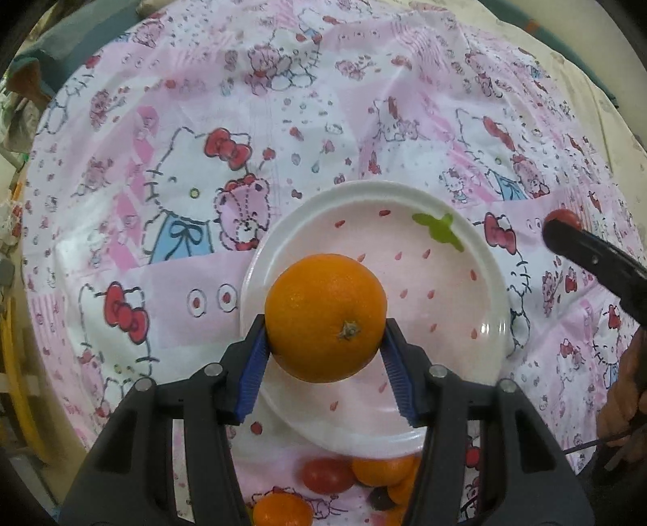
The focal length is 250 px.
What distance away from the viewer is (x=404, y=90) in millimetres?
228

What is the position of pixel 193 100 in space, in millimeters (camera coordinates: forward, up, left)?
(193, 164, 135)

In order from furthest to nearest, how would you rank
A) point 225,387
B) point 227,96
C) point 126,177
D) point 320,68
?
1. point 320,68
2. point 227,96
3. point 126,177
4. point 225,387

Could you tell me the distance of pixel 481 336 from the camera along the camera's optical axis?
0.536ft

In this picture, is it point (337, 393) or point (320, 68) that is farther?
point (320, 68)

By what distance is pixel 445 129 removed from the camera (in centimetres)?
23.6

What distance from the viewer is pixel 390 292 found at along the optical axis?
0.603 ft

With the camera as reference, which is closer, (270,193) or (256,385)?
(256,385)

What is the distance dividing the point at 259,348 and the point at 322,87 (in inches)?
10.25

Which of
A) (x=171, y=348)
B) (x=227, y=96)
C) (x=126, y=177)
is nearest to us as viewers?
(x=171, y=348)

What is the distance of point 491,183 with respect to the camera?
214 millimetres

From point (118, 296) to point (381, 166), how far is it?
241mm

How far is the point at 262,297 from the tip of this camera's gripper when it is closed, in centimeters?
4.7

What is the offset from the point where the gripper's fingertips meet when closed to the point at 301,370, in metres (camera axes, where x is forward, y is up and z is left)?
(-0.036, -0.010, 0.009)

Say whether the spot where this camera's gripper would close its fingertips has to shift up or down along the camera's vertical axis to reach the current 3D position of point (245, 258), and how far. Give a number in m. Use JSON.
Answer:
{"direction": "up", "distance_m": 0.036}

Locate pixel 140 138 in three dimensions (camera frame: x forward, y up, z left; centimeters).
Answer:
(17.2, 11.9, 18.1)

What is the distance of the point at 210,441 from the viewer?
0.045m

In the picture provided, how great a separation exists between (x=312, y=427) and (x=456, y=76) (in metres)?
0.432

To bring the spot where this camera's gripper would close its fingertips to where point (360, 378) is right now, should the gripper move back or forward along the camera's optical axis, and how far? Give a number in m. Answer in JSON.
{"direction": "forward", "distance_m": 0.030}

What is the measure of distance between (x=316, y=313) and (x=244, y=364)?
33 mm

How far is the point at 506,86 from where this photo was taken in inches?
10.74

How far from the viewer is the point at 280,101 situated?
0.214 m

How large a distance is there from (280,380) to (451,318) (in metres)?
0.138

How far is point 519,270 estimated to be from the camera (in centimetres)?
18.6

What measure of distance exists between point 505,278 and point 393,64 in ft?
0.887

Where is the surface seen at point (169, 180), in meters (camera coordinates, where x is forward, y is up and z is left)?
(0.172, 0.066, 0.130)

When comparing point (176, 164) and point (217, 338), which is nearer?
point (217, 338)
